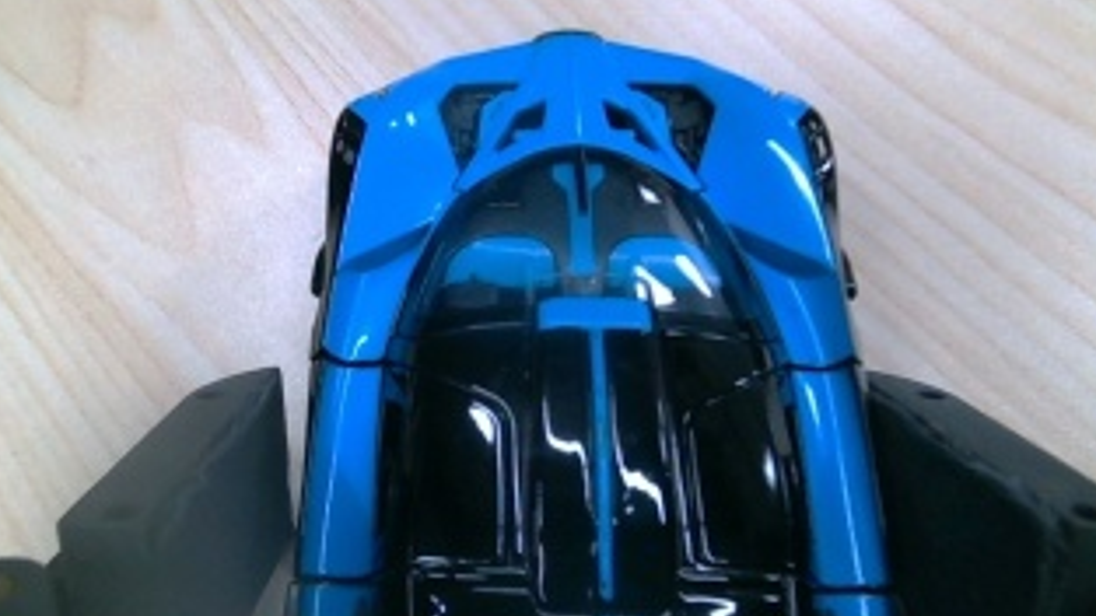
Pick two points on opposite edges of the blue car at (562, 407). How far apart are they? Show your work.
Real span ≈ 5.4 cm
Edge pixels: (313, 407), (863, 407)
Apparent span = 863 - 313 = 550 px
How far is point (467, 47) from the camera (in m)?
0.14
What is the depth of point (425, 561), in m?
0.07
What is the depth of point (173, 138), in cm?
13.5
